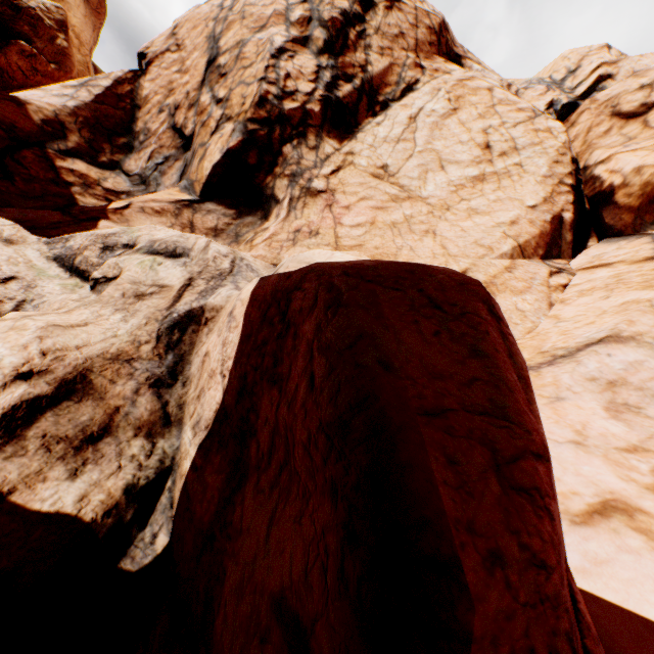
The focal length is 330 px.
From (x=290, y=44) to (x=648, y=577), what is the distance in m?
20.1

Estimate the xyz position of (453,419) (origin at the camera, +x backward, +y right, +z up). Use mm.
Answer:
(-1531, 591, -433)

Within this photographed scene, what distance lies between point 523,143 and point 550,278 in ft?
24.7

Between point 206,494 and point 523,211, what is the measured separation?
13.4 metres

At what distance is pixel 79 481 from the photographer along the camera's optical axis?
330 centimetres

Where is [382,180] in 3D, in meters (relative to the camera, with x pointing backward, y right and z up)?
(-13.92, 2.37, 6.24)

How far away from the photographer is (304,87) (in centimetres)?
1457

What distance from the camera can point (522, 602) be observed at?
1.17 meters

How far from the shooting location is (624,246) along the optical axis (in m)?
10.6

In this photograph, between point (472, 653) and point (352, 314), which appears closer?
point (472, 653)

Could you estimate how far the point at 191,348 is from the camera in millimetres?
4352

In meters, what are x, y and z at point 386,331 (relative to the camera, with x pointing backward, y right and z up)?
(-1.80, 0.33, -0.03)

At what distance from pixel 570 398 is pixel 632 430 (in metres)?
1.05

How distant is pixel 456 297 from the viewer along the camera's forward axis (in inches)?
87.3

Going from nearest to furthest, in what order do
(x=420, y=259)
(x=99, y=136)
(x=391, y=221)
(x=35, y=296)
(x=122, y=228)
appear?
(x=35, y=296), (x=122, y=228), (x=420, y=259), (x=391, y=221), (x=99, y=136)

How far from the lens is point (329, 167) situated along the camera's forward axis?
46.6 ft

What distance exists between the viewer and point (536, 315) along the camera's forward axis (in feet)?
30.1

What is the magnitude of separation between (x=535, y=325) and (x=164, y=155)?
60.6 ft

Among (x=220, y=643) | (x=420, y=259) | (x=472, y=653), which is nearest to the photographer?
(x=472, y=653)

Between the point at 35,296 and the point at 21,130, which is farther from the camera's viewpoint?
the point at 21,130

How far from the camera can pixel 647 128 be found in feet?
43.7

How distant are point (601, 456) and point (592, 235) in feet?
40.6

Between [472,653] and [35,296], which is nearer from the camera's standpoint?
[472,653]
